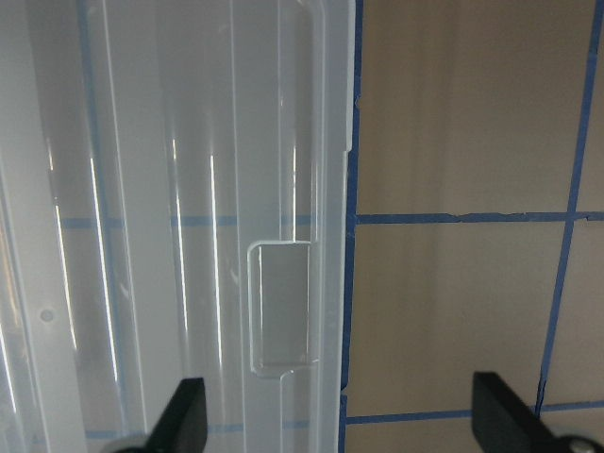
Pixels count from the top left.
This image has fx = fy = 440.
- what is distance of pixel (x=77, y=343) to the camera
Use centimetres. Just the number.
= 44.2
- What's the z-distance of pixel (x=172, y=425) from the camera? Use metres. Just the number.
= 0.114
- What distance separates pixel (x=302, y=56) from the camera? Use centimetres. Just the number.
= 39.7
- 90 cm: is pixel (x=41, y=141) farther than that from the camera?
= No
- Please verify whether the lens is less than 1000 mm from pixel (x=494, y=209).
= Yes
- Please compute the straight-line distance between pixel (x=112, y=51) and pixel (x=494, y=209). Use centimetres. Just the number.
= 39.7
